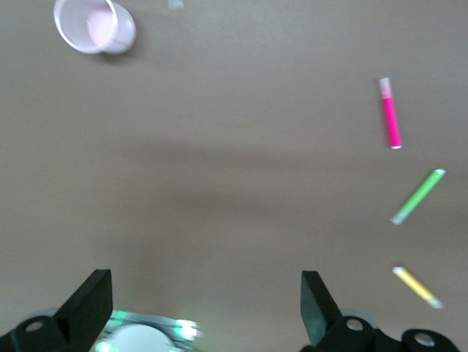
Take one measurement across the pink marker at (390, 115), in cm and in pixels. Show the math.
Real span ≈ 13.1 cm
Opposite edges: (383, 78), (396, 148)
Apparent span = √((396 - 383)² + (148 - 78)²) = 71 px
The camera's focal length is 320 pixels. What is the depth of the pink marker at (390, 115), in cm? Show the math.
Distance = focal length · real span / apparent span = 320 · 13.1 / 71 = 59.0 cm
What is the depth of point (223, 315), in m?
0.70
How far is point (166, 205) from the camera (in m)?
0.64
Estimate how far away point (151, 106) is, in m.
0.59
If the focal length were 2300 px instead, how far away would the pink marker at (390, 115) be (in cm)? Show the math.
Distance = focal length · real span / apparent span = 2300 · 13.1 / 71 = 424.4 cm
